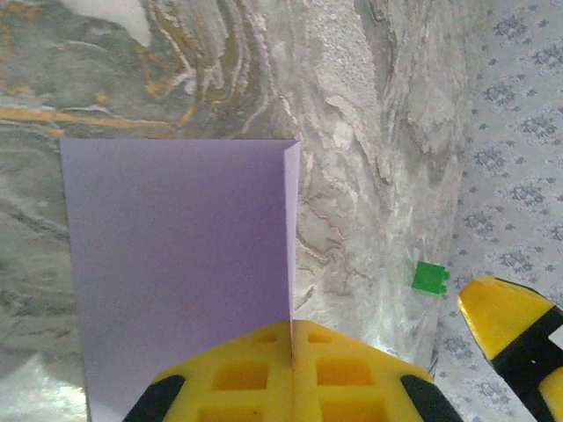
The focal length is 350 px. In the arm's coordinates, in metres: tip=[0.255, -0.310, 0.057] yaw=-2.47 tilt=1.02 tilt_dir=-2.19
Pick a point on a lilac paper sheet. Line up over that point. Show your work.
Lilac paper sheet: pixel (177, 264)
Spot straight below the gripper: (185, 302)
Offset right in the picture ≈ -0.016 m
Offset up in the picture ≈ 0.022 m
Picture right, in the arm's axes = (cos(yaw), sin(yaw)) = (cos(-2.47), sin(-2.47)) = (-0.783, -0.622)
Picture up, in the arm's axes = (-sin(yaw), cos(yaw)) = (0.622, -0.783)
Move = offset right × picture right + offset up × picture up = -0.016 × (-0.783, -0.622) + 0.022 × (0.622, -0.783) = (0.026, -0.007) m
Target = tip + move = (0.255, -0.310) + (0.026, -0.007) = (0.281, -0.317) m
Distance to move = √(0.026² + (-0.007)²) = 0.027 m
Lined up before moving (within 0.02 m)? 0.027 ≥ 0.02, so no
